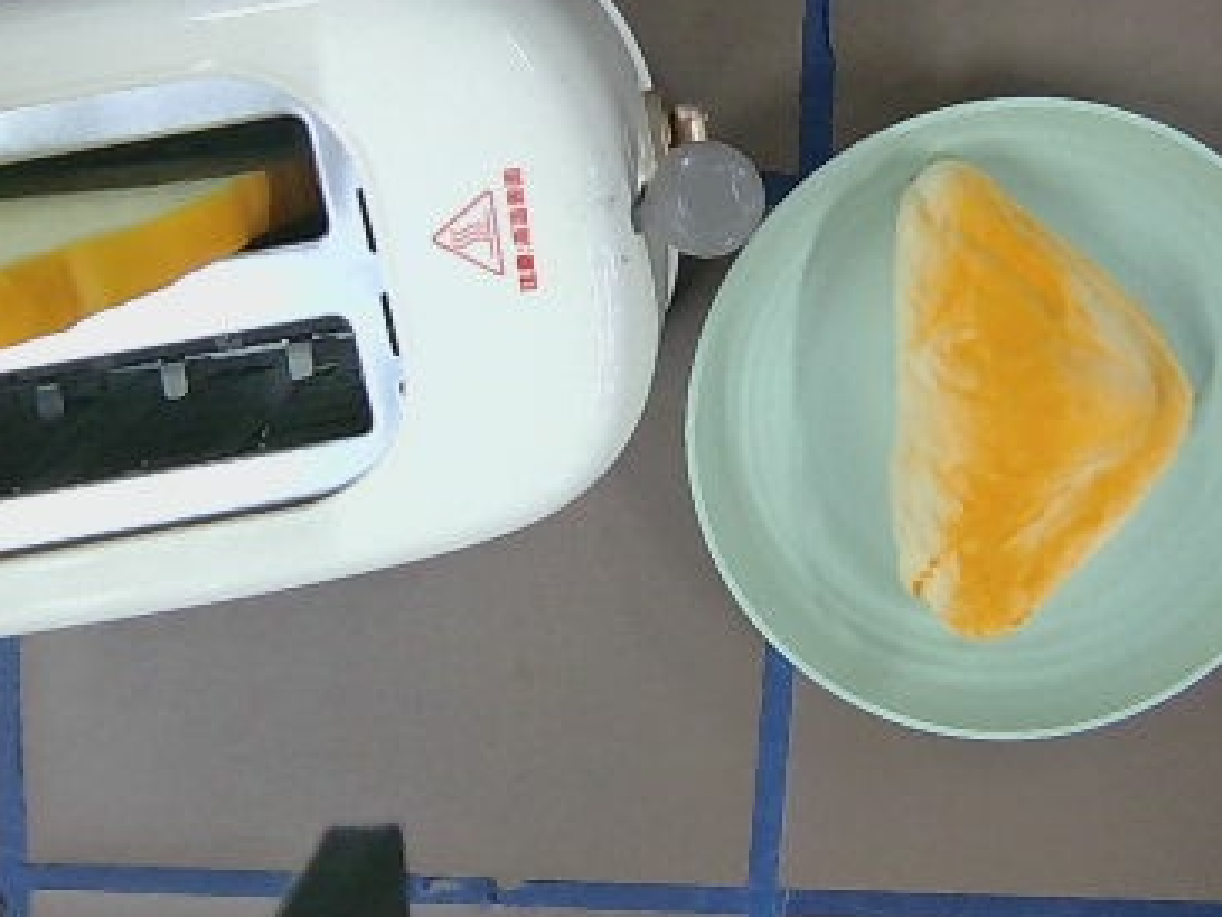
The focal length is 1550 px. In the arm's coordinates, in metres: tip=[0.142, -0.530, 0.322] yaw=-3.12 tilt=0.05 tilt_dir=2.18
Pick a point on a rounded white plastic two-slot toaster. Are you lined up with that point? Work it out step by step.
Rounded white plastic two-slot toaster: pixel (401, 377)
Going straight down, the gripper lands at: (770, 341)
Error right in the picture ≈ -0.082 m
Error up in the picture ≈ 0.020 m (measured in the arm's xy plane; from this camera angle, the point appears below the landing spot)
Picture right, in the arm's axes = (cos(yaw), sin(yaw)) = (cos(-3.12), sin(-3.12)) = (-1.000, -0.022)
Picture up, in the arm's axes = (-sin(yaw), cos(yaw)) = (0.022, -1.000)
Move = error right · picture right + error up · picture up = -0.082 · (-1.000, -0.022) + 0.020 · (0.022, -1.000) = (0.082, -0.018) m
New position = tip + move = (0.142, -0.530) + (0.082, -0.018) = (0.224, -0.548) m
Length of the move = √(0.082² + (-0.018)²) = 0.084 m
Lined up (within 0.02 m)? 0.084 ≥ 0.02, so no
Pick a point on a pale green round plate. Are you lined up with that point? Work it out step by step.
Pale green round plate: pixel (797, 354)
Going straight down, the gripper lands at: (770, 341)
Error right in the picture ≈ 0.008 m
Error up in the picture ≈ -0.004 m
Picture right, in the arm's axes = (cos(yaw), sin(yaw)) = (cos(-3.12), sin(-3.12)) = (-1.000, -0.022)
Picture up, in the arm's axes = (-sin(yaw), cos(yaw)) = (0.022, -1.000)
Move = error right · picture right + error up · picture up = 0.008 · (-1.000, -0.022) + (-0.004) · (0.022, -1.000) = (-0.008, 0.004) m
New position = tip + move = (0.142, -0.530) + (-0.008, 0.004) = (0.134, -0.526) m
Length of the move = √((-0.008)² + 0.004²) = 0.009 m
Lined up (within 0.02 m)? 0.009 < 0.02, so yes
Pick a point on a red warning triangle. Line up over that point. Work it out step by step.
Red warning triangle: pixel (468, 236)
Going straight down, the gripper lands at: (770, 341)
Error right in the picture ≈ -0.065 m
Error up in the picture ≈ 0.049 m
Picture right, in the arm's axes = (cos(yaw), sin(yaw)) = (cos(-3.12), sin(-3.12)) = (-1.000, -0.022)
Picture up, in the arm's axes = (-sin(yaw), cos(yaw)) = (0.022, -1.000)
Move = error right · picture right + error up · picture up = -0.065 · (-1.000, -0.022) + 0.049 · (0.022, -1.000) = (0.066, -0.048) m
New position = tip + move = (0.142, -0.530) + (0.066, -0.048) = (0.208, -0.578) m
Length of the move = √(0.066² + (-0.048)²) = 0.082 m
Lined up before the move (within 0.02 m)? 0.082 ≥ 0.02, so no
